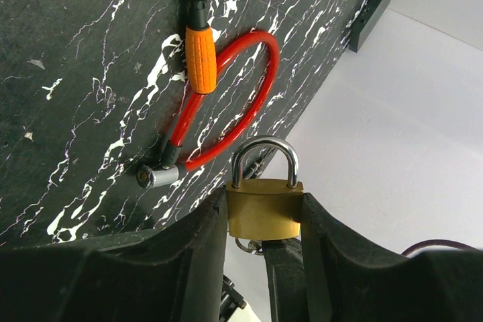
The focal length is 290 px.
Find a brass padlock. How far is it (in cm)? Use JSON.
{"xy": [262, 199], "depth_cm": 13.6}
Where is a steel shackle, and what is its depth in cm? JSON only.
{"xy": [268, 141], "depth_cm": 13.0}
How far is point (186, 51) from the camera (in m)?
0.251
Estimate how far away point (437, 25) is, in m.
0.738
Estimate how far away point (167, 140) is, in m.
0.316
